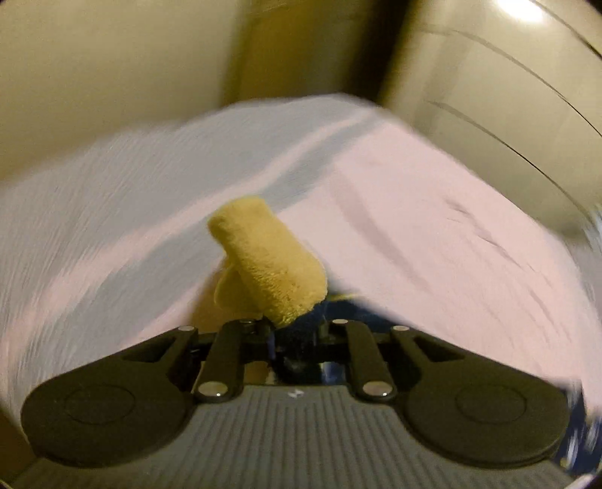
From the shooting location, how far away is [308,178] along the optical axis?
54.1 cm

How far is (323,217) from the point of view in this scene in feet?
1.492

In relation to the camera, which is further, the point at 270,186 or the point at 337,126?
the point at 337,126

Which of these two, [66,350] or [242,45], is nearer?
[66,350]

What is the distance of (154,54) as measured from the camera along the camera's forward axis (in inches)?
38.99

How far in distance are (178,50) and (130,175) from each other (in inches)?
46.89

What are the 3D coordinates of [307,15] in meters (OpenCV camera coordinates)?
(0.086, -1.661, 1.548)

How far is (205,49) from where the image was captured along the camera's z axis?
120.6 cm

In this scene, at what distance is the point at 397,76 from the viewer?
5.336ft

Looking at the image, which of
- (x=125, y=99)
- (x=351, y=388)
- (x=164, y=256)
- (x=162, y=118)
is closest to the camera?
(x=351, y=388)

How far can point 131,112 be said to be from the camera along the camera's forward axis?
1.113 meters

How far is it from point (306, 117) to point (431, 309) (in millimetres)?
669

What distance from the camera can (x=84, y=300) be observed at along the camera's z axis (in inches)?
7.55

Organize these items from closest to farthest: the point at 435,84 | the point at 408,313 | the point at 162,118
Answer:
the point at 408,313 → the point at 162,118 → the point at 435,84

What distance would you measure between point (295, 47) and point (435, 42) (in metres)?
1.028

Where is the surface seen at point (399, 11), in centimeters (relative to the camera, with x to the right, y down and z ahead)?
(78.2, -175.7, 148.2)

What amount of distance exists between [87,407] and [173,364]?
29mm

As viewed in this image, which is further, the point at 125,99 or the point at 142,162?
the point at 125,99

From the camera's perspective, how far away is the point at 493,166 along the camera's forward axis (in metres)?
1.687

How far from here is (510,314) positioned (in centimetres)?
42.2

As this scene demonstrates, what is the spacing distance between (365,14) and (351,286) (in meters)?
2.466

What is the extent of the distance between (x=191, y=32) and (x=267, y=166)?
1173 millimetres

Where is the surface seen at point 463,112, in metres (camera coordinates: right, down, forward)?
(1.226, -0.955, 1.625)
